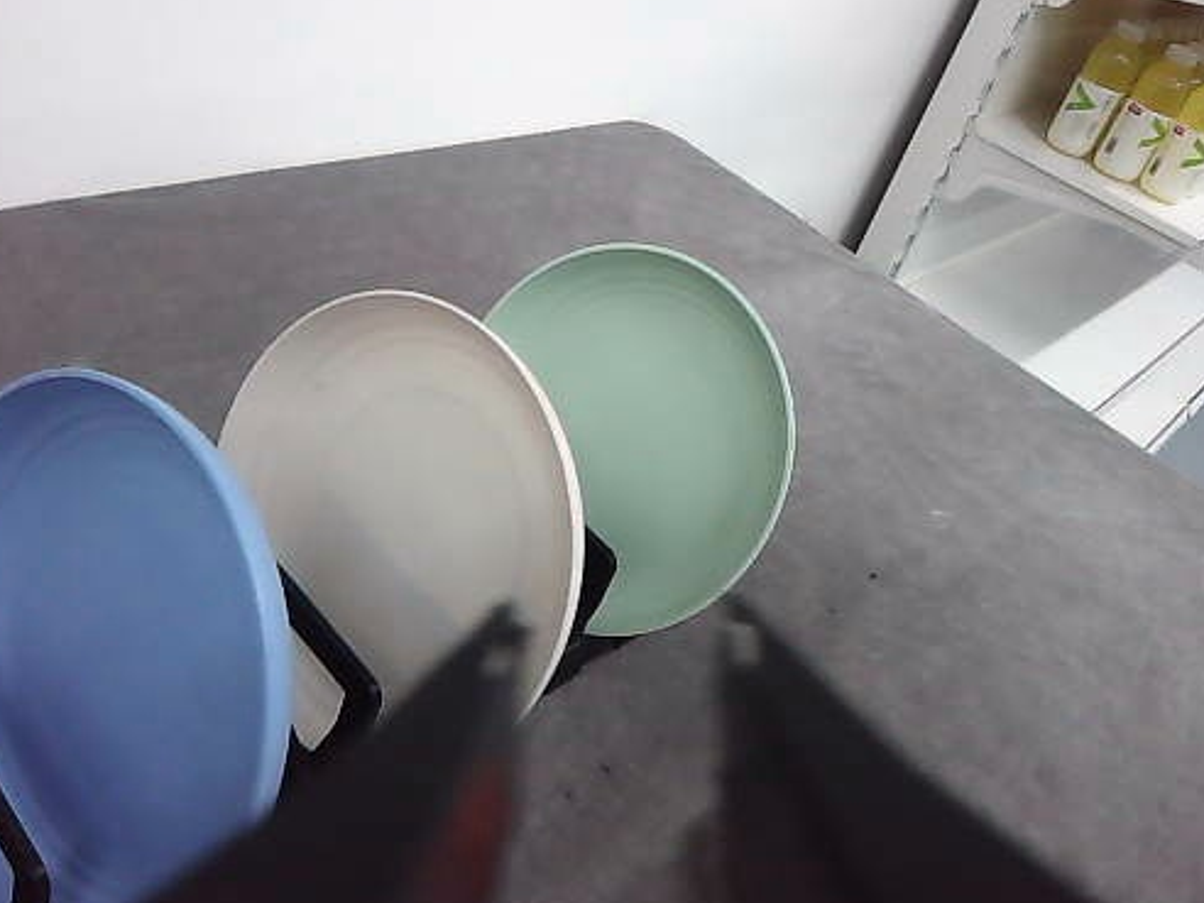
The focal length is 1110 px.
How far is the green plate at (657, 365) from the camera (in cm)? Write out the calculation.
Actual size ≈ 19.1 cm
Opposite edges: (604, 245), (717, 595)
Apparent size = √((717 − 604)² + (595 − 245)²) = 368 px
Distance from the camera = focal length × actual size / apparent size = 1110 × 19.1 / 368 = 57.6 cm
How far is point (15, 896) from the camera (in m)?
0.359
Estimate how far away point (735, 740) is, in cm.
10.3
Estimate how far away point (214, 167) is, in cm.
85.2
